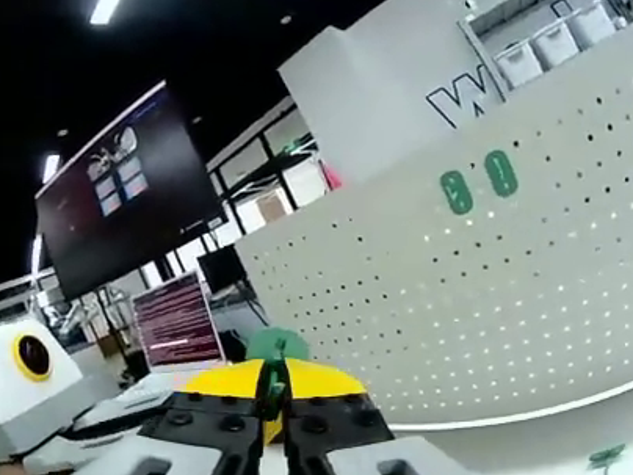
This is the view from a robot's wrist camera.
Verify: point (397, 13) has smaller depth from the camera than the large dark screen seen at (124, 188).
No

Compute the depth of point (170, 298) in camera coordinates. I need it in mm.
It's about 791 mm away.

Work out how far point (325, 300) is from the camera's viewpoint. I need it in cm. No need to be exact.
Approximately 45 cm.

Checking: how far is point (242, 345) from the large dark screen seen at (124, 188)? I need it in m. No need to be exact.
That's roughly 2.19 m.

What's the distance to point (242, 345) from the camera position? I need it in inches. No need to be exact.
It's about 102 in away.

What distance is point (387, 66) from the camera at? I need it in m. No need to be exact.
Looks like 2.56 m.

